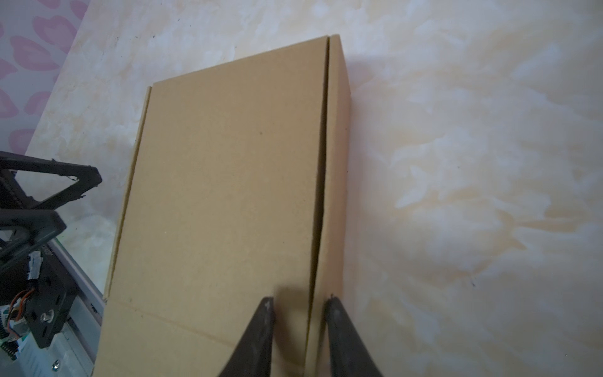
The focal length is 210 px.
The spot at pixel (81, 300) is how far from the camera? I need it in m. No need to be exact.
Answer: around 0.24 m
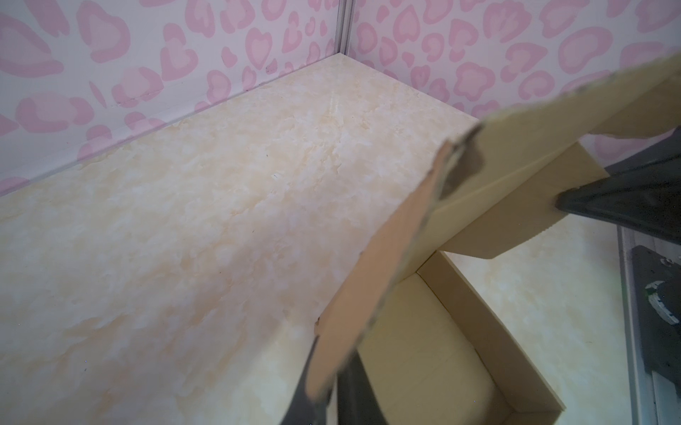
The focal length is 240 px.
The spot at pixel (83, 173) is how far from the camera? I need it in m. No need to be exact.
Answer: around 0.34 m
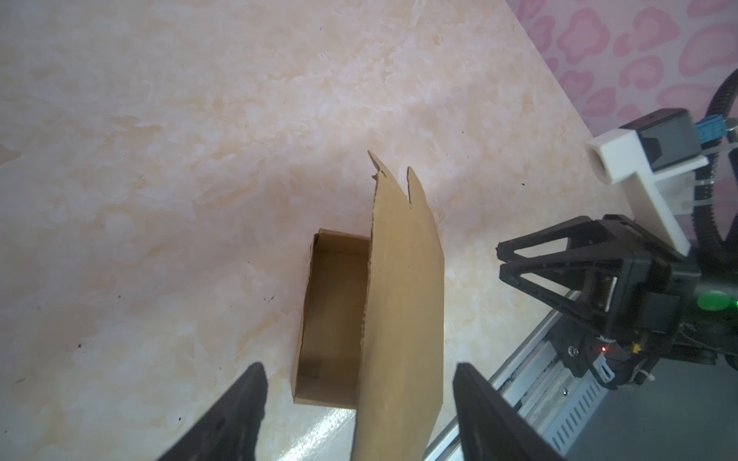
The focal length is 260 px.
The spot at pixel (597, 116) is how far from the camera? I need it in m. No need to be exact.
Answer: around 0.57 m
